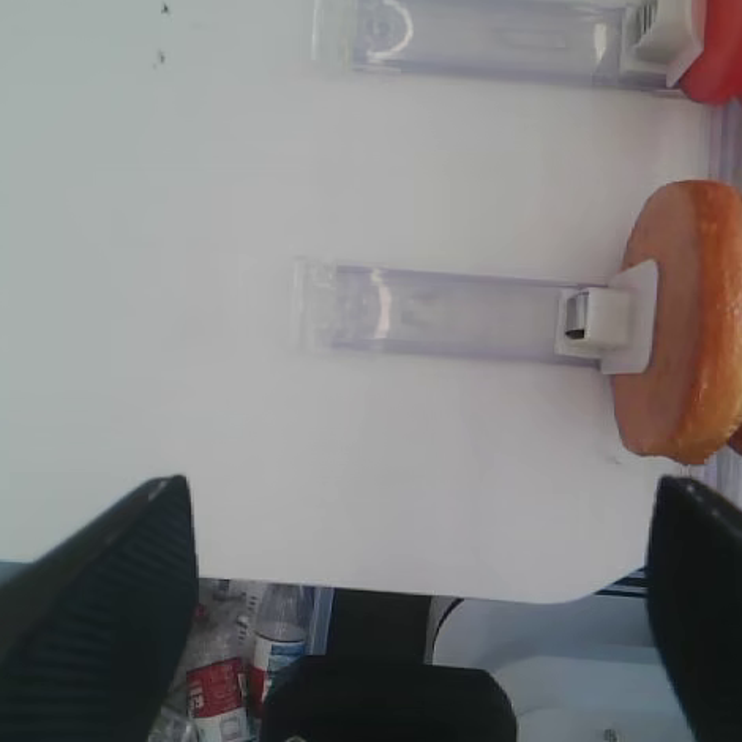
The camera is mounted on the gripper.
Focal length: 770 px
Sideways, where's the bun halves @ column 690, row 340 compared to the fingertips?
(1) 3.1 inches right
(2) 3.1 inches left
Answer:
1
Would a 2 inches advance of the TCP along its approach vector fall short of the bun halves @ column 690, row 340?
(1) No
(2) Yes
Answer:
2
